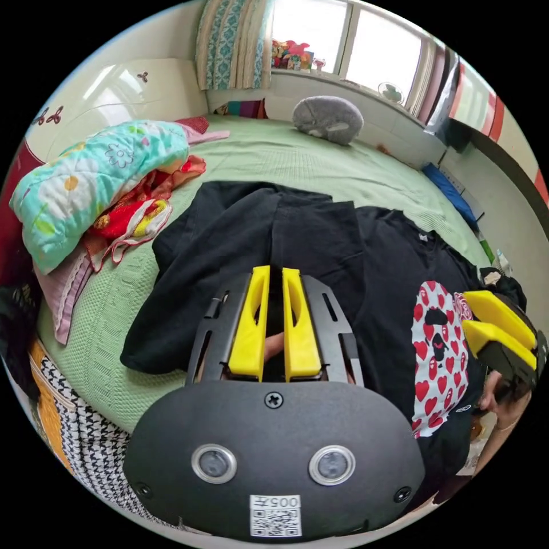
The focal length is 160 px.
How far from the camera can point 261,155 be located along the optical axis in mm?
474

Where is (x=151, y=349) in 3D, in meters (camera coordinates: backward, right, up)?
(-0.148, -0.153, -0.085)

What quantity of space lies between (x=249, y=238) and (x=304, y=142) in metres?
0.78

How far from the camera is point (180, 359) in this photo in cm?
15.8

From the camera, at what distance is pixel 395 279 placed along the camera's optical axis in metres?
0.27

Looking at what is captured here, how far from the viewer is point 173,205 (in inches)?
12.12

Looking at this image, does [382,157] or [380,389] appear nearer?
[380,389]

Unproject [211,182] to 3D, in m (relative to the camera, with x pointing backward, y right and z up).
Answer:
(-0.296, -0.142, 0.211)

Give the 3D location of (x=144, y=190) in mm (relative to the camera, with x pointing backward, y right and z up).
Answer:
(-270, -321, 214)

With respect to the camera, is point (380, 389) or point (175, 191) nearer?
point (380, 389)

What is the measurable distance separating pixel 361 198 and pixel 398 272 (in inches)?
9.72

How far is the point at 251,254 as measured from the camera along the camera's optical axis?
0.23m

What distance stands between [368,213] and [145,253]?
49.1cm

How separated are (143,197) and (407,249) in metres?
0.65

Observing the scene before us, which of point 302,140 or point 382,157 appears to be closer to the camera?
point 302,140

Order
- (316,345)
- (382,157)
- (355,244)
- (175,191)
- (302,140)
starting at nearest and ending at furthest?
(316,345), (355,244), (175,191), (302,140), (382,157)

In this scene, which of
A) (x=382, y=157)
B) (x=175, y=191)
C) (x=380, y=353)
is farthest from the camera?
(x=382, y=157)

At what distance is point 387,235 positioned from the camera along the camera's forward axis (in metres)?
0.32

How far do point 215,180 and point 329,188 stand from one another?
0.964ft

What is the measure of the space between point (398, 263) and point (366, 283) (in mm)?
132

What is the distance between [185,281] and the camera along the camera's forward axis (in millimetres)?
178

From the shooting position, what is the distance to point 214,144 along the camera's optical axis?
0.51 meters

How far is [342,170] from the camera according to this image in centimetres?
48.2
